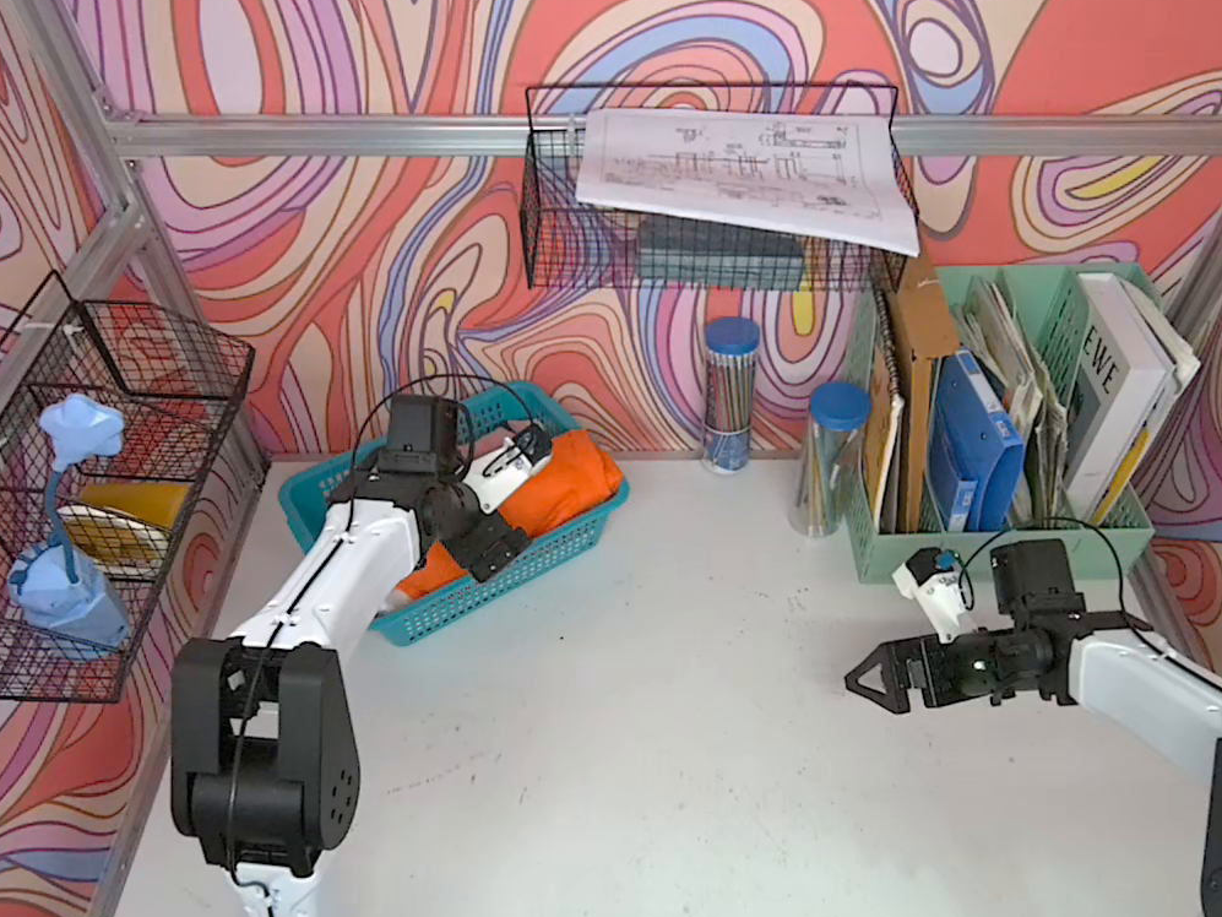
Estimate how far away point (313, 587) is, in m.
0.583
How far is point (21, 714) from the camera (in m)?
0.812
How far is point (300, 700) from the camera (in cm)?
51.0
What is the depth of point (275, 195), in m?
0.975
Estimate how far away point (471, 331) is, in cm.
111.2
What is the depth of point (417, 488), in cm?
70.0
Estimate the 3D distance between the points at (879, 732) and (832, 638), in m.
0.126
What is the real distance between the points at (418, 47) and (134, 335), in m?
0.424
